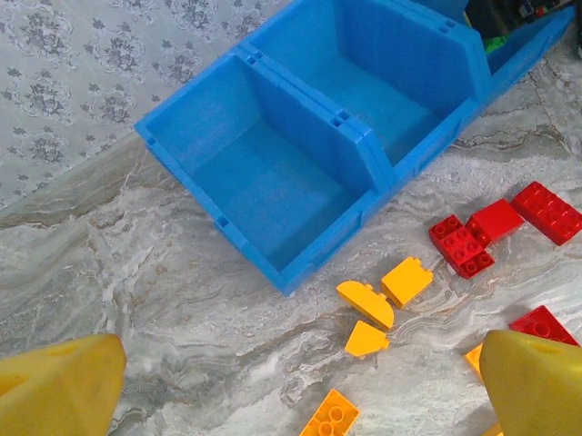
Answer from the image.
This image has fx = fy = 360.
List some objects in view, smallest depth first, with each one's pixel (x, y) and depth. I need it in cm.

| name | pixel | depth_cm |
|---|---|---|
| red toy block | [540, 322] | 31.8 |
| yellow toy block | [336, 415] | 32.4 |
| yellow toy block | [365, 339] | 33.3 |
| yellow toy block | [374, 305] | 34.3 |
| yellow toy block | [406, 281] | 34.7 |
| red toy block | [497, 221] | 35.2 |
| red toy block | [560, 222] | 35.2 |
| red toy block | [456, 244] | 36.2 |
| blue plastic bin | [303, 130] | 40.7 |

